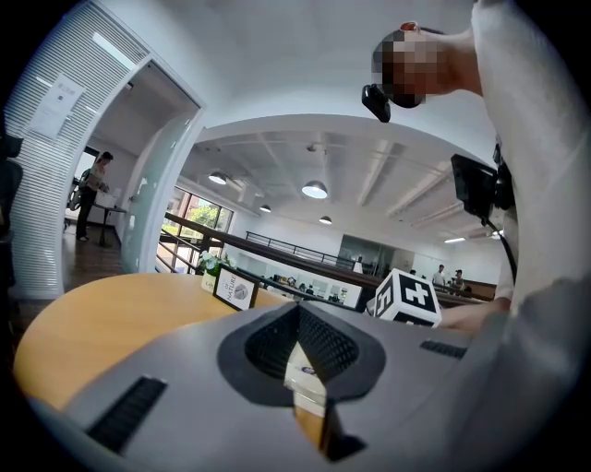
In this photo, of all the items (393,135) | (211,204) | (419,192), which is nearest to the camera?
(393,135)

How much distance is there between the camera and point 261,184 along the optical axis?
544.3 cm

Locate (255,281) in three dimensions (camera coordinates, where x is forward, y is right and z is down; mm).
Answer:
(455, -137, 160)

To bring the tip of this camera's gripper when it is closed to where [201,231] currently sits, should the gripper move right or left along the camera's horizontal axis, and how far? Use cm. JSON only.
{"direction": "left", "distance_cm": 82.3}

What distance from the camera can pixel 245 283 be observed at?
1.528 ft

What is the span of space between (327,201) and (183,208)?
5.496 meters

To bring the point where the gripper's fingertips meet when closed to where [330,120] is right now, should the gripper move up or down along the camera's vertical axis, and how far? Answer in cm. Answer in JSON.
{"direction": "up", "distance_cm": 94.6}

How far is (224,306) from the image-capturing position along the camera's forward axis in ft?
1.511

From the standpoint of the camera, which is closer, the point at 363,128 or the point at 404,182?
the point at 363,128

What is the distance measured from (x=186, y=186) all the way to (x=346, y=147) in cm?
447.5

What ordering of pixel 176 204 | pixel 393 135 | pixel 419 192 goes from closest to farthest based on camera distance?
pixel 393 135
pixel 419 192
pixel 176 204

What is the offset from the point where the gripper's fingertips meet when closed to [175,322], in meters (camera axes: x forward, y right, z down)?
(0.170, -0.342, 0.191)

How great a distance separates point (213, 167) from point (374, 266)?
697.3 centimetres

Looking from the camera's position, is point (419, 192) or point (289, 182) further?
point (289, 182)

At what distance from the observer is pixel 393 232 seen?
16.413 ft

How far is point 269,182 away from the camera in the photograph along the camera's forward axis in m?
5.275

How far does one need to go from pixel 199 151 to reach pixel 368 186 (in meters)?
5.185

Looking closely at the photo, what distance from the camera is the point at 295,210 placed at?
19.814 feet

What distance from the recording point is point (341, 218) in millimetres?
5578

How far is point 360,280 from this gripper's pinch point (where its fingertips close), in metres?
0.713

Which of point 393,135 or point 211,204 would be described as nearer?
point 393,135

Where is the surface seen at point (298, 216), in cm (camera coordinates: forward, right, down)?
(598.5, 15.0, -82.9)

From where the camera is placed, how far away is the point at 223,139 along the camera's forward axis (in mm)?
2823

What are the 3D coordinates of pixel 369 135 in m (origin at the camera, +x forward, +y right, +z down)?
(0.882, 0.587, -0.792)

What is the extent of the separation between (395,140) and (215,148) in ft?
13.641

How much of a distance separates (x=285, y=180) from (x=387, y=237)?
4.568 metres

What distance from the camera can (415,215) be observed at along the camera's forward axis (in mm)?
4334
